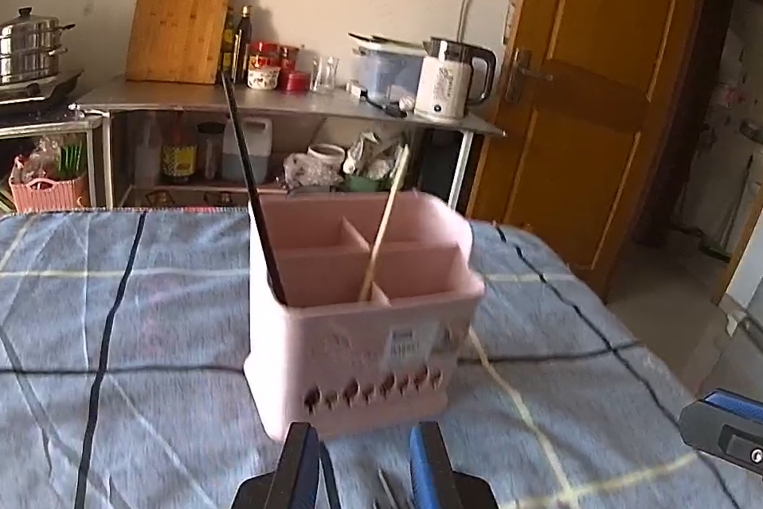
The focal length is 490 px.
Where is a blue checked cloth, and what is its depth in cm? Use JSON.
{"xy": [56, 406], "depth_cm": 30.4}
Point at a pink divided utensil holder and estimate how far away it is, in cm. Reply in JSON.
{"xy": [367, 311], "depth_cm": 29.0}
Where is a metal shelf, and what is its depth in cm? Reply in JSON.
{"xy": [287, 103], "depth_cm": 125.7}
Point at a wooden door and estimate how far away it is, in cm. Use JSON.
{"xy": [598, 32], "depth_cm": 131.1}
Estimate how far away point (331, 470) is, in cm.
31.2
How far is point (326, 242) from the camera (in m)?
0.355
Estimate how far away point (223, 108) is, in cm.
113.3
